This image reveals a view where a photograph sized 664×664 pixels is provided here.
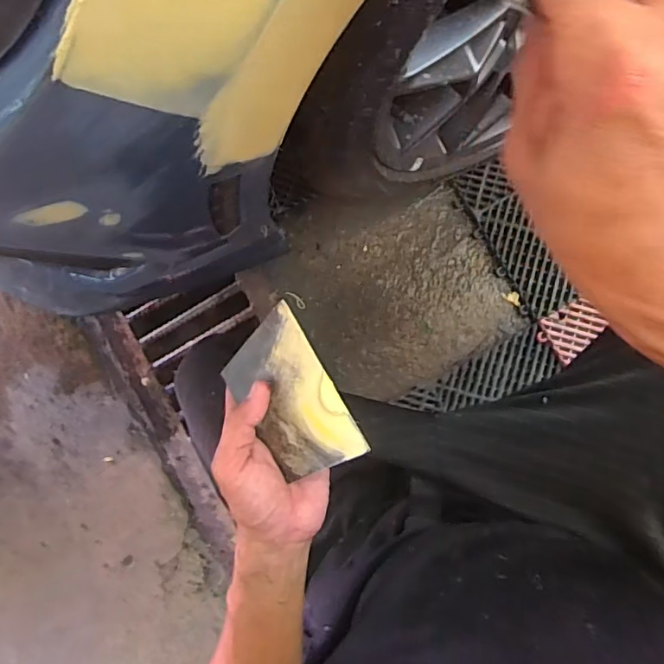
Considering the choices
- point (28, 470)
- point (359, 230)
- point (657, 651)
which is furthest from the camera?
point (28, 470)

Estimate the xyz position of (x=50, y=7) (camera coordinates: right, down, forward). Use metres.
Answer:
(-0.126, -0.145, 0.232)

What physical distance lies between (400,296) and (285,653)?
58.2 centimetres

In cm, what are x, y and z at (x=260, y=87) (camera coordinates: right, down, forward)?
(-4.4, -15.0, 31.9)

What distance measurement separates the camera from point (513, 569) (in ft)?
1.344

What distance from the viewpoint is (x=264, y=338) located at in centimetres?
39.4

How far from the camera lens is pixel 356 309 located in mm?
899

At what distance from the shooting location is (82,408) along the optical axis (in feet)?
3.172

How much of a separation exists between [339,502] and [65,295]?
47.4 centimetres

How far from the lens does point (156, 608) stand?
926 millimetres

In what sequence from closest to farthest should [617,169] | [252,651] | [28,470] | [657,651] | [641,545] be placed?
1. [617,169]
2. [657,651]
3. [252,651]
4. [641,545]
5. [28,470]

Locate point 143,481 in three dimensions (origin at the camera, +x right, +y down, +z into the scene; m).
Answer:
(-0.343, 0.272, 0.948)

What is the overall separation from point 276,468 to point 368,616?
0.486 ft

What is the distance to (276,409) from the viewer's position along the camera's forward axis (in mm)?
396

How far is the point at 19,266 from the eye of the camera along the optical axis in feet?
2.392

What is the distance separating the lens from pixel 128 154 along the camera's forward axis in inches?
13.03

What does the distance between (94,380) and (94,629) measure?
0.452 metres

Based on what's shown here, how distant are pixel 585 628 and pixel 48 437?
944mm

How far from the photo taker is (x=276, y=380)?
1.294 ft

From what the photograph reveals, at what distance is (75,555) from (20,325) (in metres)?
0.439

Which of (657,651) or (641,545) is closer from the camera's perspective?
(657,651)

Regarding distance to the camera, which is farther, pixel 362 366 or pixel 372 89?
pixel 362 366

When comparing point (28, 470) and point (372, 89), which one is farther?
point (28, 470)
